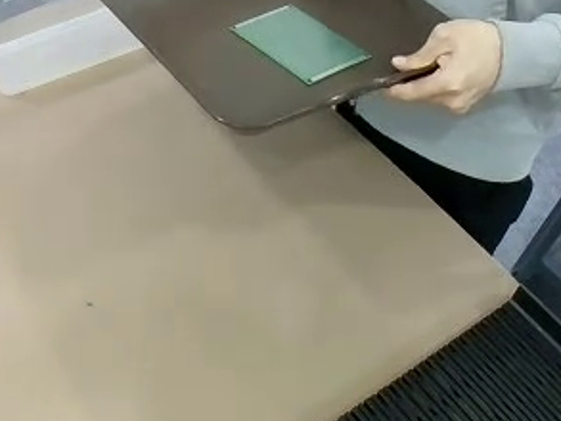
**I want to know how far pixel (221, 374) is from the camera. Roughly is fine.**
Pixel (221, 374) sits about 66 cm away.

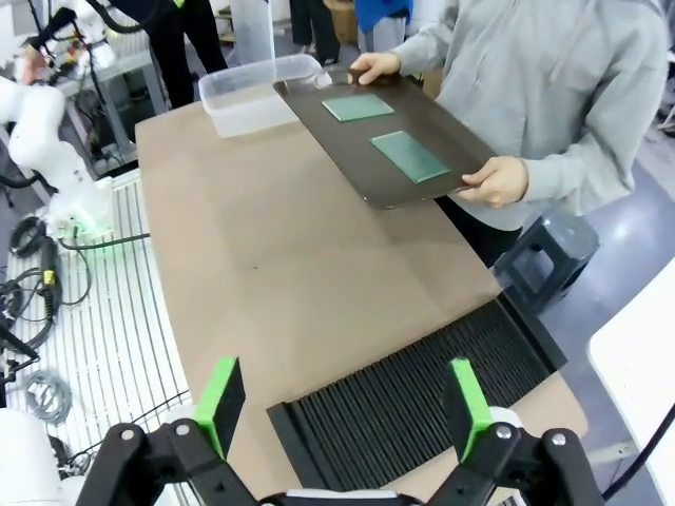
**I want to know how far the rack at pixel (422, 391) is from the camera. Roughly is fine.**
The rack at pixel (422, 391) sits about 56 cm away.

